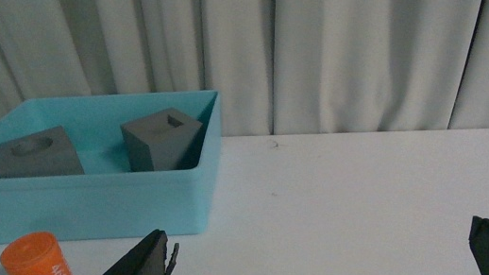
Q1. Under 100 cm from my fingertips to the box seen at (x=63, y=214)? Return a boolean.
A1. true

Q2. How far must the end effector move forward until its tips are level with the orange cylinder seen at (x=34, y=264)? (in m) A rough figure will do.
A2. 0.17 m

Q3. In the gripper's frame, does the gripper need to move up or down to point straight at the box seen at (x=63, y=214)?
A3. down

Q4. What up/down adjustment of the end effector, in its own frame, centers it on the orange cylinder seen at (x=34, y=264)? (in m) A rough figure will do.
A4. down: 0.20 m

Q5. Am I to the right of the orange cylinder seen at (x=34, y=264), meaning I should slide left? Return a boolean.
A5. true

